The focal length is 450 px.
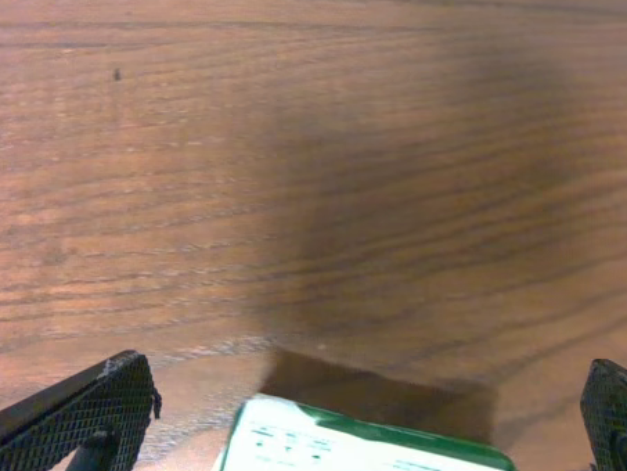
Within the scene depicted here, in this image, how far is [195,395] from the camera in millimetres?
168

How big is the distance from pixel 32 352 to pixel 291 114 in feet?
0.435

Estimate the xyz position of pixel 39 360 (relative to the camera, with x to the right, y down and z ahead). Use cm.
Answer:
(-10.0, 4.6, 17.6)

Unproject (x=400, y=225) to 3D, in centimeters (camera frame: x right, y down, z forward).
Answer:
(3.4, -0.4, 17.4)

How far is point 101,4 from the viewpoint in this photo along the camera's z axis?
20.3 centimetres

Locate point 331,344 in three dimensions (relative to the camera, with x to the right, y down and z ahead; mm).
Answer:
(7, 40, 167)

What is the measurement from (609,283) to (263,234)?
135 millimetres

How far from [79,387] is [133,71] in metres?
0.152

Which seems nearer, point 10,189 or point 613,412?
point 613,412

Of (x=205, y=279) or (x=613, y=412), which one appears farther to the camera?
(x=205, y=279)

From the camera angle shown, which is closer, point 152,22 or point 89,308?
point 89,308

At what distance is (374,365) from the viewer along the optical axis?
0.164 metres

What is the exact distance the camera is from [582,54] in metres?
0.181

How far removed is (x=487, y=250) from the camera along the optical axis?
16.9 centimetres

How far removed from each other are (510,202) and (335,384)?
9.7 cm

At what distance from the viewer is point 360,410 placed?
0.162 metres

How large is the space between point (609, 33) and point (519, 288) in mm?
121

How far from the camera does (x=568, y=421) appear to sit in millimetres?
154

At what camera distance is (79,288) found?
0.180m

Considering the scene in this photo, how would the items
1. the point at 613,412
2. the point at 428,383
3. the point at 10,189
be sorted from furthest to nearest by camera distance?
the point at 10,189 > the point at 428,383 > the point at 613,412

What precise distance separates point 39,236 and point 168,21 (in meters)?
0.103

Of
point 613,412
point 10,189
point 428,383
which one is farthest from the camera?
point 10,189

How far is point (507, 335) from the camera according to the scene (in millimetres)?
162
